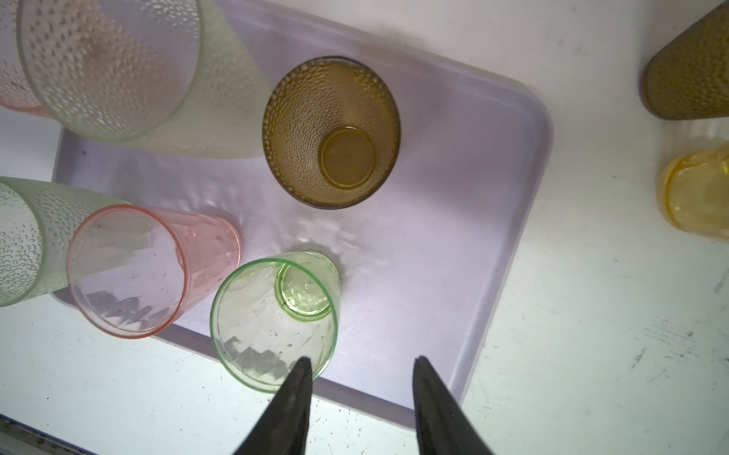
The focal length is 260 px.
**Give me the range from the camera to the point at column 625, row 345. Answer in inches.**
8.3 inches

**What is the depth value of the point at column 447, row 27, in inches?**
7.9 inches

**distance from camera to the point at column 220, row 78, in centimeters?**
11.3 centimeters

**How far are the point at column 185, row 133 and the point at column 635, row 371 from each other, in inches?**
14.0 inches

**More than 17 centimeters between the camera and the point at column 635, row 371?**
Yes

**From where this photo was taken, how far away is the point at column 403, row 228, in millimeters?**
212 millimeters

